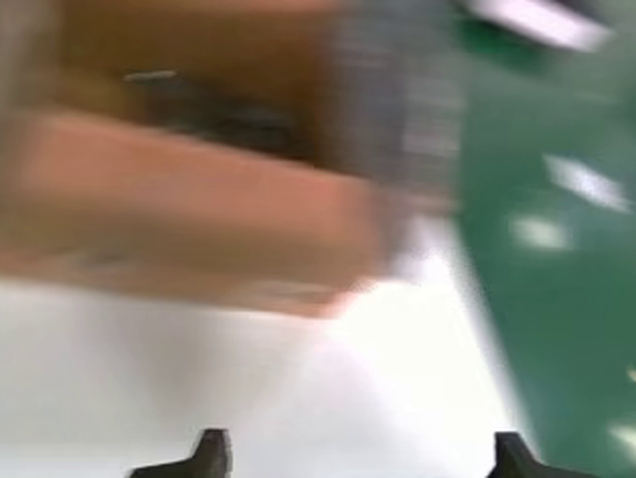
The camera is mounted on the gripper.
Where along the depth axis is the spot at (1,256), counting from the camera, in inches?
20.7 inches
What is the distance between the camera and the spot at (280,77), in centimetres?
77.2 centimetres
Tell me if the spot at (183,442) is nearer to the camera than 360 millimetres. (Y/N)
N
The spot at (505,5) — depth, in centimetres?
315.7 centimetres
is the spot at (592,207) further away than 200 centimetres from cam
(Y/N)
Y
